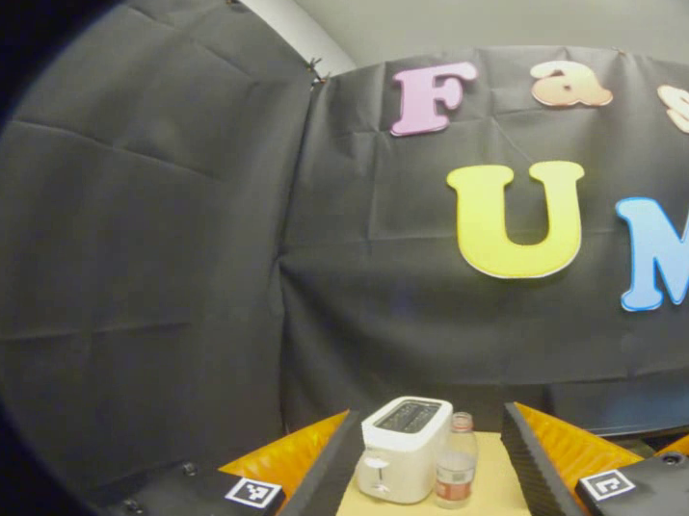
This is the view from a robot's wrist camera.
**I want to know how far the small bottle at (457, 473) is from the spot at pixel (453, 499). (Unit: metres)**
Approx. 0.081 meters

**How far does the camera sit from the spot at pixel (359, 70)? (Unit: metres)**
Approx. 1.058 meters

**Please determine how far apart the white toaster at (401, 450) and the spot at pixel (336, 310) are. (Unit: metres)**
Approx. 0.509 meters

**How much distance lies between the spot at pixel (359, 70) and the spot at pixel (398, 182), point to point? (Unit: metres)**
Approx. 0.677 meters

**Please report the distance between the lens and the small bottle at (457, 473). (Unit: metres)**
Approx. 0.345 meters

**Less than 0.28 meters from the camera: is that where the white toaster at (401, 450) is?**
No

